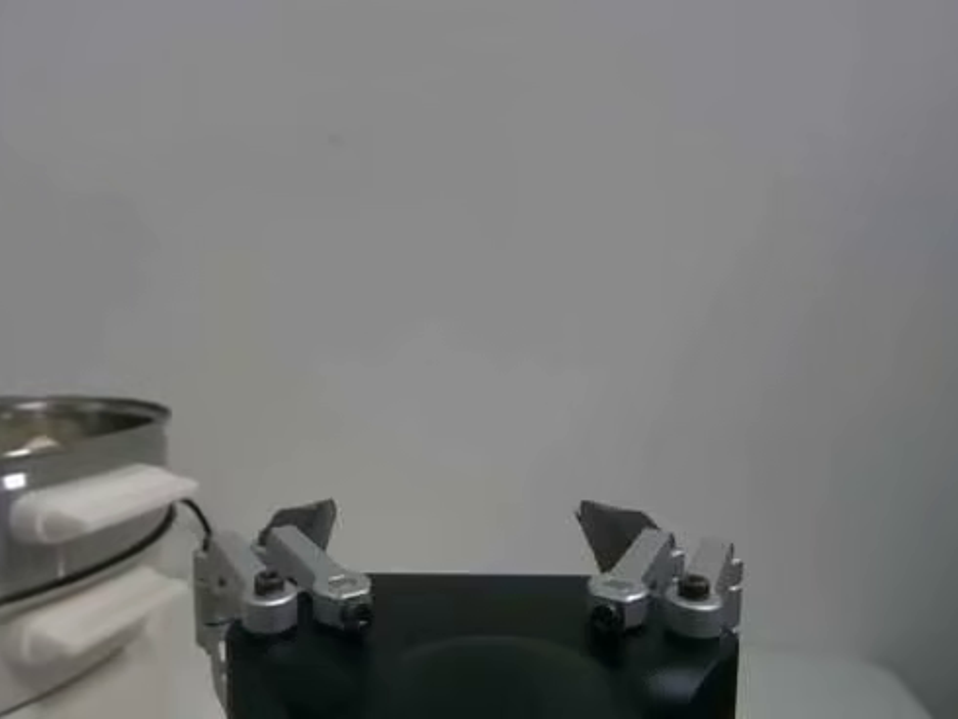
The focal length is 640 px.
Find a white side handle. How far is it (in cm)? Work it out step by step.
Position in the image: (100, 501)
Opposite edges: (13, 527), (190, 480)
Size in pixels = sqrt((190 - 13)**2 + (527 - 480)**2) = 183 px
True size ~ 9.1 cm
Depth = focal length * true size / size in pixels = 640 * 9.1 / 183 = 31.8 cm
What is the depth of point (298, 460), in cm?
65.5
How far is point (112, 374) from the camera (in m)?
0.72
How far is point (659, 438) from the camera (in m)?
0.56
